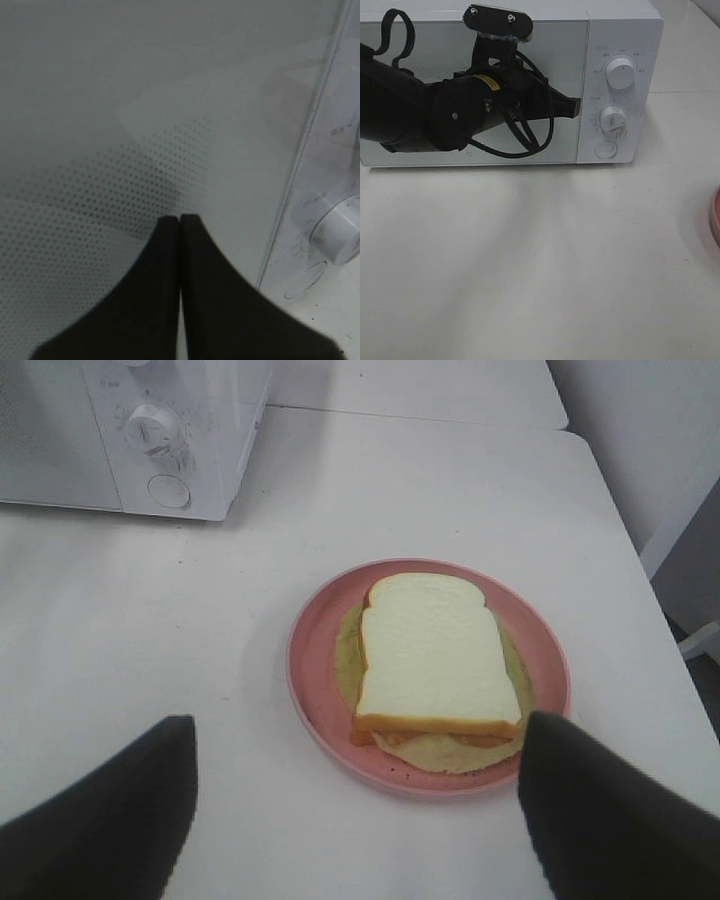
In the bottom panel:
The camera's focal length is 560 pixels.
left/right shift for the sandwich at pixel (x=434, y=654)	Right 6cm.
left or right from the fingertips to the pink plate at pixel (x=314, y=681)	Left.
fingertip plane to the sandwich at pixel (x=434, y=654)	25cm.
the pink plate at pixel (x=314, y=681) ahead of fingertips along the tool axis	28cm.
